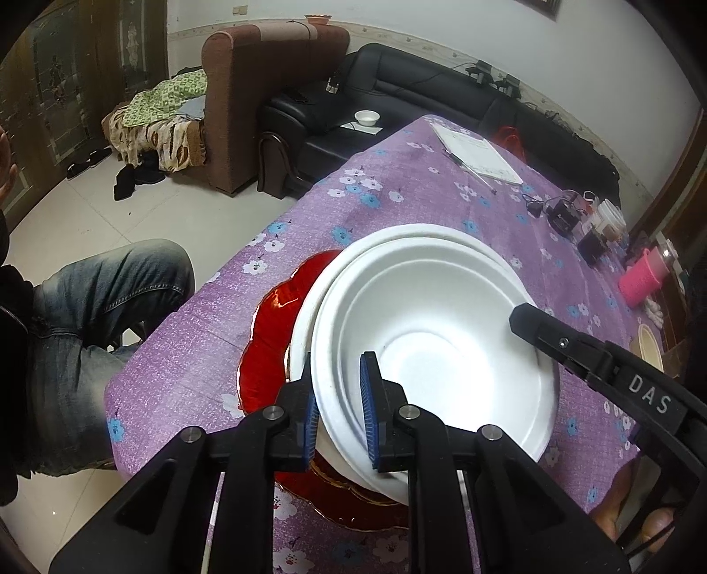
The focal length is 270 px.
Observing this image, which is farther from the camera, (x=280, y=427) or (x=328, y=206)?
(x=328, y=206)

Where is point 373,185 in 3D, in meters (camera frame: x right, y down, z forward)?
(0.042, -0.130, 0.322)

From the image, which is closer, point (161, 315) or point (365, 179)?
point (365, 179)

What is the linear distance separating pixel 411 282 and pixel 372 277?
26 mm

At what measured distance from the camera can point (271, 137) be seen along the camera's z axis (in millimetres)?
1137

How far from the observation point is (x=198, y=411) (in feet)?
0.503

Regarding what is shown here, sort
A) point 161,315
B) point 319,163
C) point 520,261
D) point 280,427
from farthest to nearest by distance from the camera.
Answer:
point 319,163 → point 161,315 → point 520,261 → point 280,427

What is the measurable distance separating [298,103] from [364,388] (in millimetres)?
1304

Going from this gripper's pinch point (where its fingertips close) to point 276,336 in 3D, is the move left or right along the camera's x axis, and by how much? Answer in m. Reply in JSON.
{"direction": "left", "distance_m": 0.038}

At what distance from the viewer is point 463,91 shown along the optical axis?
103.4 cm

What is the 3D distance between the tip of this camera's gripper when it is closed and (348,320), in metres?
0.026

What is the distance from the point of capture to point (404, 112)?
1.198 metres

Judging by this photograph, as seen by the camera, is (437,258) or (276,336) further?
(276,336)

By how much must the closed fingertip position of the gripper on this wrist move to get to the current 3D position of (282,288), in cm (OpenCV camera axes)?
(-3.7, -3.5, 4.3)

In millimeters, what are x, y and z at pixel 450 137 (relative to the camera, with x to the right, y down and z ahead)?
(245, -334, 497)

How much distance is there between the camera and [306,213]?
10.83 inches

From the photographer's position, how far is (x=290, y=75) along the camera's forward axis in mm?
1038

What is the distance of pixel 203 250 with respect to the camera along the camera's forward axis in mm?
1156

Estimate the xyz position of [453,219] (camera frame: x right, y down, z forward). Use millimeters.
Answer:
(148, -91, 327)

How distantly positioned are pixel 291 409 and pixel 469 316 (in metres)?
0.118

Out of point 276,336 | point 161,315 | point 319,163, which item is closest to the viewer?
point 276,336

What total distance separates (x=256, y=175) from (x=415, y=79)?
3.431ft

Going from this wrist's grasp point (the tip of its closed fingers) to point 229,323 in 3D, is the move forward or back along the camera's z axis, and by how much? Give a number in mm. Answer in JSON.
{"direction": "forward", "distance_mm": 63}

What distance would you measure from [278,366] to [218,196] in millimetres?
1484

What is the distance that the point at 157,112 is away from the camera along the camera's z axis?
3.690 feet

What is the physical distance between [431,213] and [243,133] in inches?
45.50

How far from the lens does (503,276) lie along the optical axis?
136 millimetres
